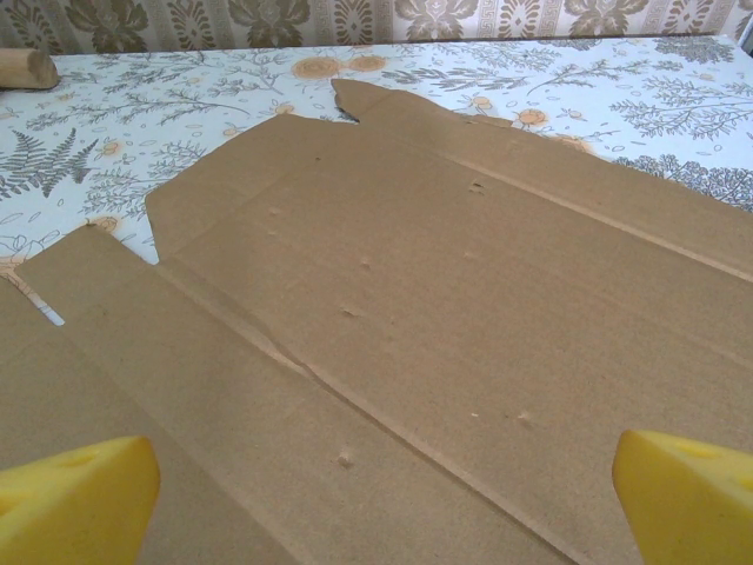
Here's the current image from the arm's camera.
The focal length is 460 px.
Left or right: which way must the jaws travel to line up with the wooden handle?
left
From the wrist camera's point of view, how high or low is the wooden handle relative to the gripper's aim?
up: 7.3 cm
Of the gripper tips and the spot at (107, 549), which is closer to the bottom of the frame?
the spot at (107, 549)
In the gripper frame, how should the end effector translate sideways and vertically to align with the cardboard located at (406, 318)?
right: 1.1 cm, down: 3.0 cm
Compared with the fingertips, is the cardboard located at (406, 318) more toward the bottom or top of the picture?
top
